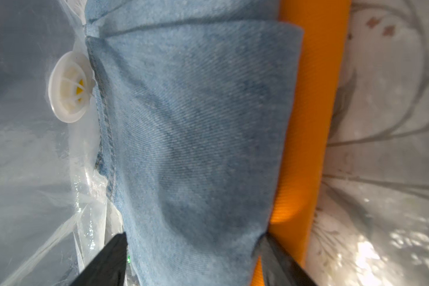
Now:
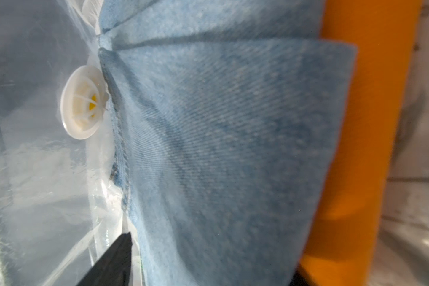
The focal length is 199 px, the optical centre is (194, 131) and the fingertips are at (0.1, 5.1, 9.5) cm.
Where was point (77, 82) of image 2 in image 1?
[65, 65]
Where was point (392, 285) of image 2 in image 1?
[336, 232]
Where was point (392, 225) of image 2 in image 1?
[335, 181]
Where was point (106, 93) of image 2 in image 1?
[93, 80]
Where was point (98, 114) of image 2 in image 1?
[85, 99]
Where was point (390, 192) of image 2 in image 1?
[333, 155]
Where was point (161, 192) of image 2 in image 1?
[148, 165]
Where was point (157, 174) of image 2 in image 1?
[145, 149]
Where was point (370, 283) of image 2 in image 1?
[320, 231]
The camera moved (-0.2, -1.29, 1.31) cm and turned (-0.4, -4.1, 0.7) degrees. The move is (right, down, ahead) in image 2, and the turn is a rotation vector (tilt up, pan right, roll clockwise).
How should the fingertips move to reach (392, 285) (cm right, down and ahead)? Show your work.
In image 1: (336, 232)
Lens distortion: small
Corrected for the turn = (336, 232) rotated by (0.4, 4.1, -0.7) degrees = (359, 234)
Disparity in y = 234 - 285 = -51 px
Pixels from centre = 234 - 131 = 103 px
Depth = (focal length · move down - pixels from centre · move ahead) / disparity = (199 · (-1.29) - 103 · 1.31) / (-51) = (-256.71 - 134.93) / (-51) = -391.64 / (-51) = 7.7 cm
Right of the camera ≈ 7.6 cm
Down from the camera ≈ 5.5 cm
From the fingertips = (right, down, depth) - fingertips = (7.6, 5.5, 7.7) - (0.1, 5.1, 9.5) = (7.5, 0.4, -1.8) cm
Between the fingers? no
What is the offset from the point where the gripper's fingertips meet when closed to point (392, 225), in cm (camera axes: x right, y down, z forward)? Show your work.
In image 1: (335, 181)
Lens distortion: small
Corrected for the turn = (335, 181) rotated by (0.4, 4.1, -0.7) degrees = (358, 180)
Disparity in y = 180 - 225 = -45 px
Pixels from centre = 180 - 131 = 49 px
Depth = (focal length · move down - pixels from centre · move ahead) / disparity = (199 · (-1.29) - 49 · 1.31) / (-45) = (-256.71 - 64.19) / (-45) = -320.9 / (-45) = 7.1 cm
Right of the camera ≈ 7.1 cm
Down from the camera ≈ 3.1 cm
From the fingertips = (right, down, depth) - fingertips = (7.1, 3.1, 7.1) - (0.1, 5.1, 9.5) = (7.0, -2.0, -2.4) cm
Between the fingers? no
